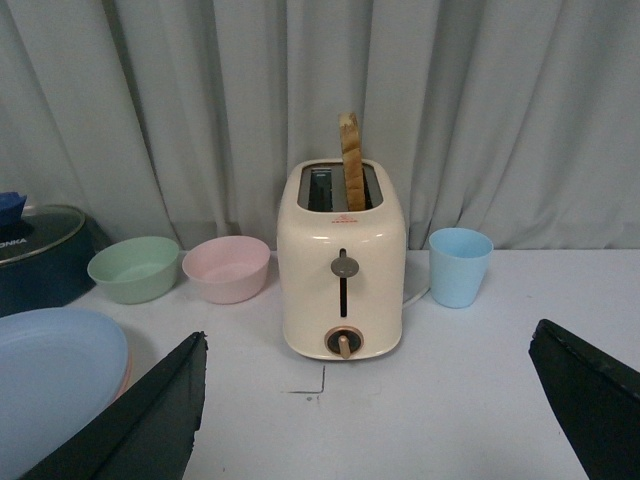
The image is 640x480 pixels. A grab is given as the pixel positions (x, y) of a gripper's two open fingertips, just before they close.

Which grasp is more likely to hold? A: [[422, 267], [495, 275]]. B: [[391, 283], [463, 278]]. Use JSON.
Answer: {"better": "A", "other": "finger_hits_object"}

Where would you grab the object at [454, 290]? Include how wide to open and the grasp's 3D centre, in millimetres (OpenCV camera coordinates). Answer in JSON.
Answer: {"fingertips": [[421, 253], [495, 266]], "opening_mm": 90, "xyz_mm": [172, 19, 502]}

